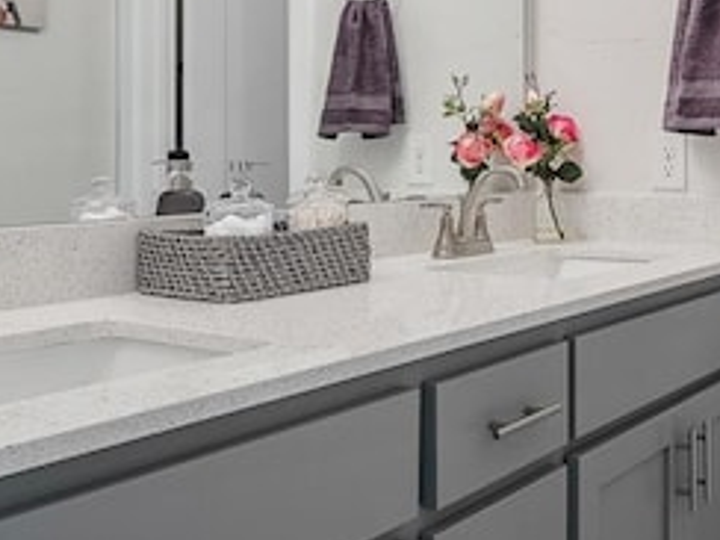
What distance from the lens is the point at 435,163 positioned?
225cm

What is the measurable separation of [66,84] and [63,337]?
0.40 meters

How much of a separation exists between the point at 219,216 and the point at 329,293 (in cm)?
22

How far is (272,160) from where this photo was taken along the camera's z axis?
189 centimetres

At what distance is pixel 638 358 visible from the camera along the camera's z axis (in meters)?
1.60

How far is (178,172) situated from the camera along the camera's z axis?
5.65 feet

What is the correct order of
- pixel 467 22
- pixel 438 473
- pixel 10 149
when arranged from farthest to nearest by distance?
1. pixel 467 22
2. pixel 10 149
3. pixel 438 473

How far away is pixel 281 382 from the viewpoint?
41.5 inches

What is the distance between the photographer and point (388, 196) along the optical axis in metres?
2.13

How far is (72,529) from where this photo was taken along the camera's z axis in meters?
0.93

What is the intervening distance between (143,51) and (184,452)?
821 millimetres

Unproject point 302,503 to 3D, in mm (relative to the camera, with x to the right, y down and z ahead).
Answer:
(-49, 231, 1102)

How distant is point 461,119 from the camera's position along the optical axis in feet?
7.38

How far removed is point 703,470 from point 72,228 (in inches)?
43.6

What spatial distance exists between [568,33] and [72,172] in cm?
116

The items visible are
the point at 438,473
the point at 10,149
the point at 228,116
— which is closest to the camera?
the point at 438,473

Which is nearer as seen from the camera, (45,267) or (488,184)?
(45,267)

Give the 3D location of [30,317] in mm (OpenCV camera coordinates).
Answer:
(-408, 52, 1458)

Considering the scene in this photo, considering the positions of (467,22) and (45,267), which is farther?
(467,22)

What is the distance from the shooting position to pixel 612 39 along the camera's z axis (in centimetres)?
218

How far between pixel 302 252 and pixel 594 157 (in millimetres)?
886

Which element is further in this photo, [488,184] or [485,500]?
[488,184]

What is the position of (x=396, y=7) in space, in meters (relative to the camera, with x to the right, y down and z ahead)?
(0.08, -0.55, 2.14)
